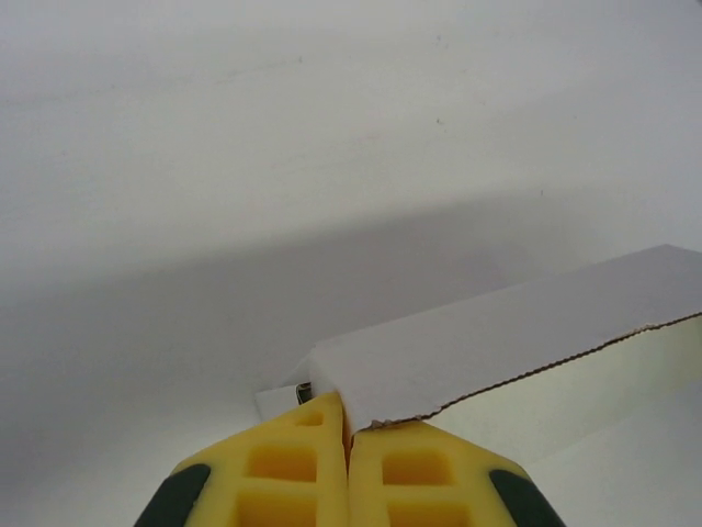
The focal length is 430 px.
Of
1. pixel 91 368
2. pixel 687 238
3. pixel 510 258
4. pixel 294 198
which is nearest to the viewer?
pixel 91 368

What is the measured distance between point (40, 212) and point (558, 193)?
30.2 centimetres

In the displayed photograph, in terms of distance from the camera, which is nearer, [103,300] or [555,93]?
[103,300]

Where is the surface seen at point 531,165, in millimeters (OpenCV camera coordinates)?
(126, -67, 294)

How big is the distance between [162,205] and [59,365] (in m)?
0.083

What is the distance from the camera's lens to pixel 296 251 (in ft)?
0.732

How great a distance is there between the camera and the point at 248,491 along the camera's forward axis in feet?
0.191

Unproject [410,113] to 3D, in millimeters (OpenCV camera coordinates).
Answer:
(41, -97, 277)

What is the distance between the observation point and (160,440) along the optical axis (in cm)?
17.8

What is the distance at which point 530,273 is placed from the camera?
0.262 m

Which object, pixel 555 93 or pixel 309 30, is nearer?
pixel 309 30

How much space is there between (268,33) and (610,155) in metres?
0.261

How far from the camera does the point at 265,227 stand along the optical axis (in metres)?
0.222

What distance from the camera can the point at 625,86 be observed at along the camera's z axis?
0.356m

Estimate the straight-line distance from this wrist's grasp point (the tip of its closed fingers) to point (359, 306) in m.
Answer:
0.131

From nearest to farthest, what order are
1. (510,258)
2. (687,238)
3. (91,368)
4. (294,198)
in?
1. (91,368)
2. (294,198)
3. (510,258)
4. (687,238)

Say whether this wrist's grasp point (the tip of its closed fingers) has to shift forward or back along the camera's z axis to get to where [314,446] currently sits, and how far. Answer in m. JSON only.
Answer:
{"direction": "back", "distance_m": 0.022}

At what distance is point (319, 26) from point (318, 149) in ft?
0.310

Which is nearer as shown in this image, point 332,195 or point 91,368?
point 91,368

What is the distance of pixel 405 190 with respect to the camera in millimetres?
256

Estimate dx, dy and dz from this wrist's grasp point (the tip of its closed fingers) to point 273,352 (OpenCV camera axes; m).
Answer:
(-0.037, 0.008, 0.110)

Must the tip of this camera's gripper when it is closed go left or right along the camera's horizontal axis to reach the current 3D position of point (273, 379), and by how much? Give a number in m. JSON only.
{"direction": "left", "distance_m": 0.036}

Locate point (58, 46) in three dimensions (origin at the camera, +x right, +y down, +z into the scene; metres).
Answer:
(-0.150, -0.113, 0.221)

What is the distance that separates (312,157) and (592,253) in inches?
7.66

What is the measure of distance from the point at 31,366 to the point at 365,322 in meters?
0.147

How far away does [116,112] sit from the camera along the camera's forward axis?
219 millimetres

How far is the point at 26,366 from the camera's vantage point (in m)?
0.173
